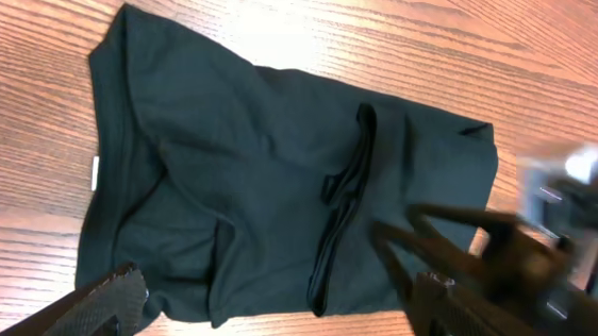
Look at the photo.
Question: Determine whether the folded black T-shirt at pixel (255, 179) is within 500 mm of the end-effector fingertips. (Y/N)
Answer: Y

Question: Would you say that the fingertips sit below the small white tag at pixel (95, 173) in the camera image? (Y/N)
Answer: Y

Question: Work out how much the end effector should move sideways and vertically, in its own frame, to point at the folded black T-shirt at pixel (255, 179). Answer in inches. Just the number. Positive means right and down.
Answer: (-0.8, 3.1)

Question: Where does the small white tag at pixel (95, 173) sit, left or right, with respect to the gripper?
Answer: left

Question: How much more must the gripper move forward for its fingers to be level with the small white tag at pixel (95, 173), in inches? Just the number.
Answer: 6.4

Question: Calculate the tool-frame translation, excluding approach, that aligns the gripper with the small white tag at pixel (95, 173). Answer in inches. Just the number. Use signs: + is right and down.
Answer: (-5.6, 2.2)

